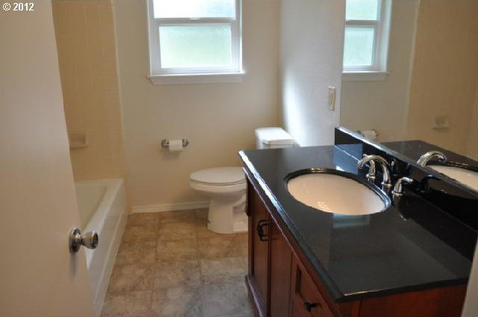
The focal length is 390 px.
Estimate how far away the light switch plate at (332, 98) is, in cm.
216.6
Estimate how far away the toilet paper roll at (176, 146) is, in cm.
316.9
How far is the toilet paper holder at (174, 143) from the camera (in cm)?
321.9
